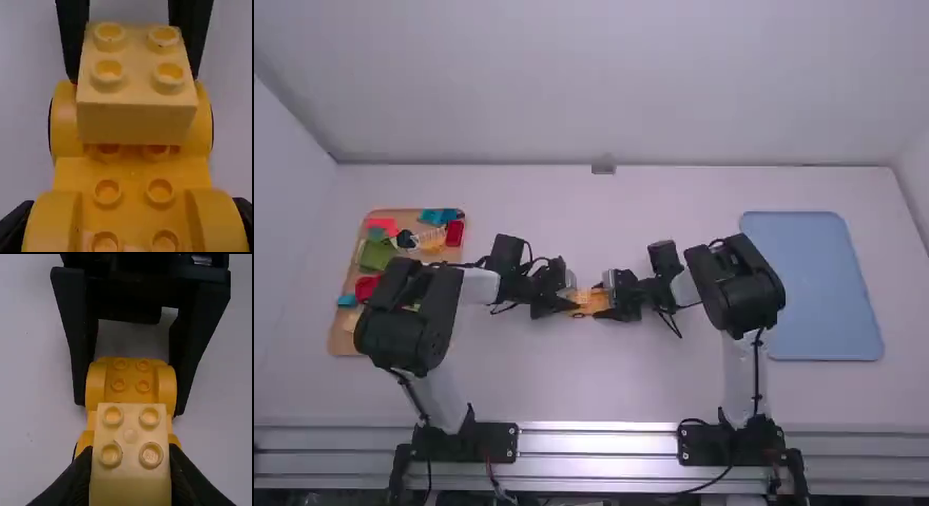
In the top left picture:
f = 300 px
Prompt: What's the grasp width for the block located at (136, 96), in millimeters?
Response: I'd say 32 millimeters.

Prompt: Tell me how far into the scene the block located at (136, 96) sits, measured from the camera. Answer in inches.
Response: Around 3.2 inches.

